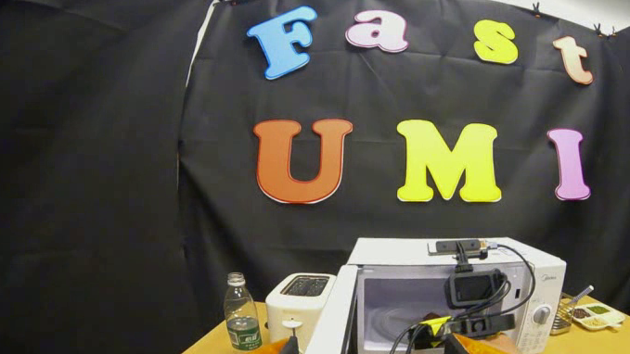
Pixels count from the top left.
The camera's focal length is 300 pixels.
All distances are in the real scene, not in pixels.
**How far do you reckon the point at column 581, row 115 is from the point at column 304, row 266? No need to be exact. Use a full sentence.**
Between the point at column 581, row 115 and the point at column 304, row 266, the distance is 122 centimeters.

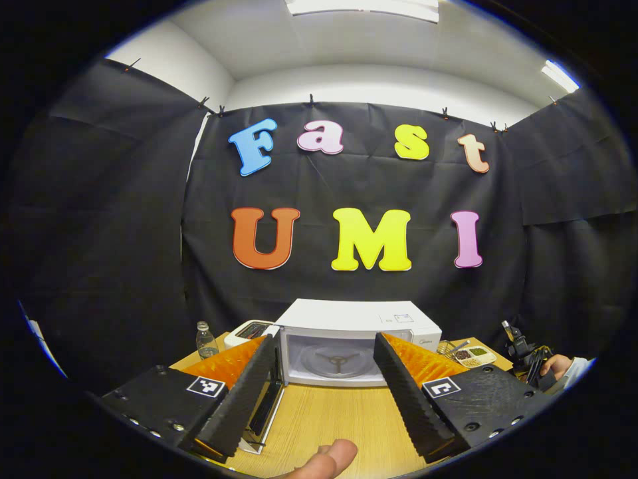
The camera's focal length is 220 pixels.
**How far do you reckon the point at column 450, row 201 is from the point at column 235, row 118? No need to be exact. Use a full sentence.**
Between the point at column 450, row 201 and the point at column 235, row 118, the distance is 126 centimeters.

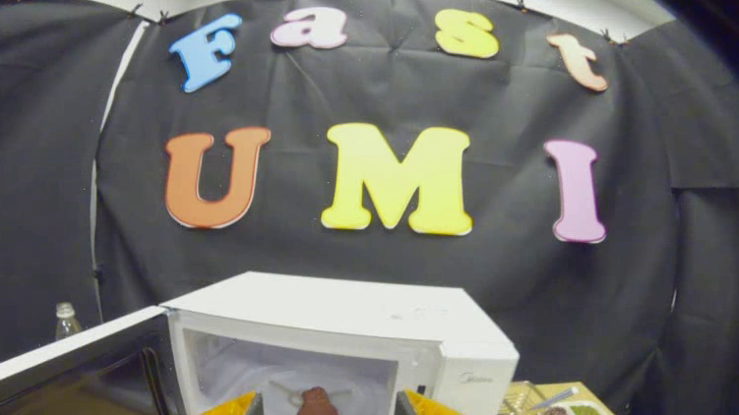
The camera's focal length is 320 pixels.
**How far do you reckon the point at column 251, row 378 is from the point at column 478, row 264? No need to be exact. Use a full sentence.**
Between the point at column 251, row 378 and the point at column 478, row 264, the distance is 58 centimeters.

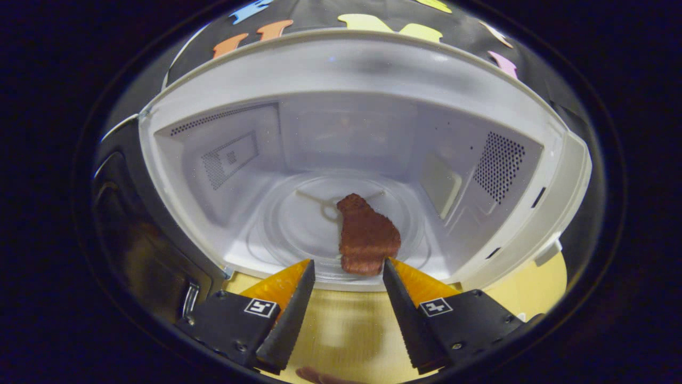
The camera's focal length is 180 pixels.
**How far do you reckon the point at column 256, row 272 is from the point at column 392, row 121? No need to be exact. Use a full sentence.**
Between the point at column 256, row 272 and the point at column 392, row 121, the distance is 34 centimeters.

